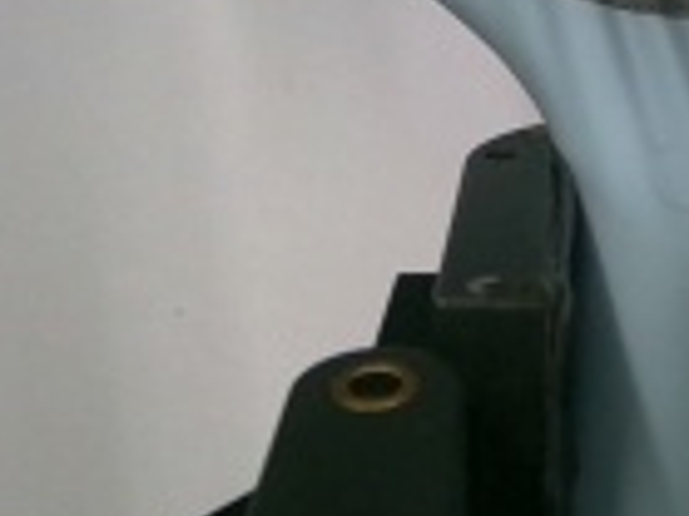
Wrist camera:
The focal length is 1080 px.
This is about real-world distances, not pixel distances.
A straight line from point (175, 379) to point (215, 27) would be 10.7 cm long.
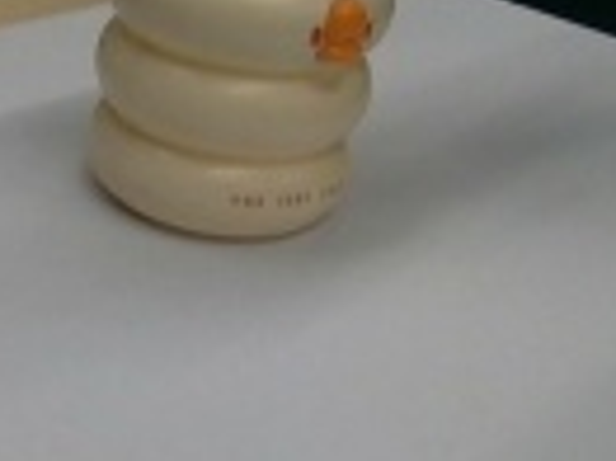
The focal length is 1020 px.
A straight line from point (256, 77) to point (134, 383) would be 11.4 cm long.
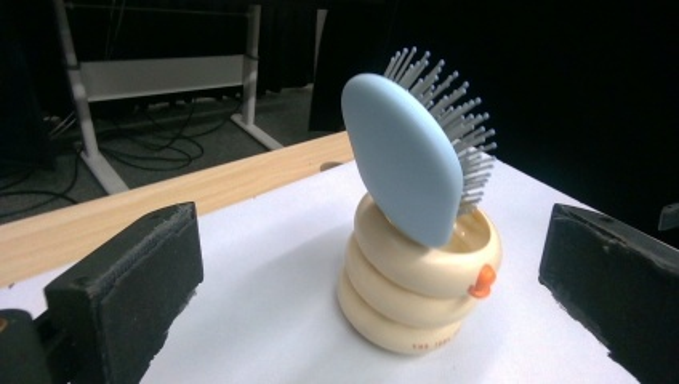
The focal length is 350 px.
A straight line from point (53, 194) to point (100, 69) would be 48.5 cm long.
